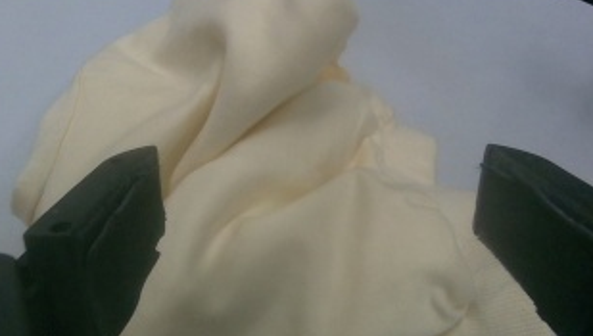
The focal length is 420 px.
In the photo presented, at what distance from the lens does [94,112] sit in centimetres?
17.4

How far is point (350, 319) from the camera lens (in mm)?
140

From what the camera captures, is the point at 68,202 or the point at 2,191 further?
the point at 2,191

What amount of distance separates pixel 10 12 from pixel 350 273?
29.1cm

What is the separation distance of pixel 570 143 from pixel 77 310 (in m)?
0.341

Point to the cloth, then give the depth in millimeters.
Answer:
(294,202), 150 millimeters

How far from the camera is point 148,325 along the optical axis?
131 mm

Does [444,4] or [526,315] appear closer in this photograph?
[526,315]

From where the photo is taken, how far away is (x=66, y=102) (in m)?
0.180

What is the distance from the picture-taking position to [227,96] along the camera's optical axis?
152 millimetres

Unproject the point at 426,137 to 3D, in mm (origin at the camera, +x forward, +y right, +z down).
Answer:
(219, 68, -16)

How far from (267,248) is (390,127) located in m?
0.105

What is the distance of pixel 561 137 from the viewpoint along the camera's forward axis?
311 mm

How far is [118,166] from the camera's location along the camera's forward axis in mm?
84

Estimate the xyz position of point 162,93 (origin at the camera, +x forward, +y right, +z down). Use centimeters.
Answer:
(18.2, -6.0, -3.3)

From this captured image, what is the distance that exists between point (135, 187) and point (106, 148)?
88 mm

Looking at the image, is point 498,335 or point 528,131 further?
point 528,131

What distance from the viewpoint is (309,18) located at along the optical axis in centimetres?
14.7
